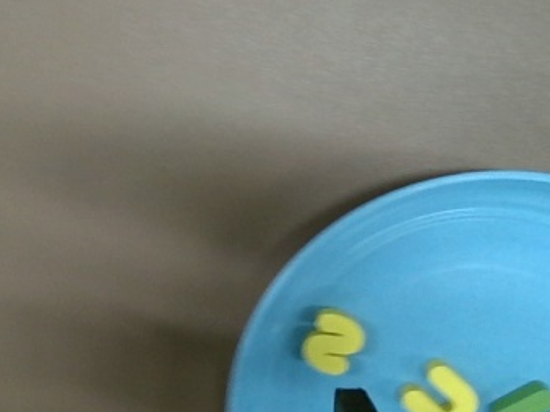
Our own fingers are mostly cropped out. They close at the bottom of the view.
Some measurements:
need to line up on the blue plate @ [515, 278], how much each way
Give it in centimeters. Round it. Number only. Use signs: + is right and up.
(+13, +1)

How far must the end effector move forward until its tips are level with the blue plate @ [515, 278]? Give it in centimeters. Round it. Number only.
7

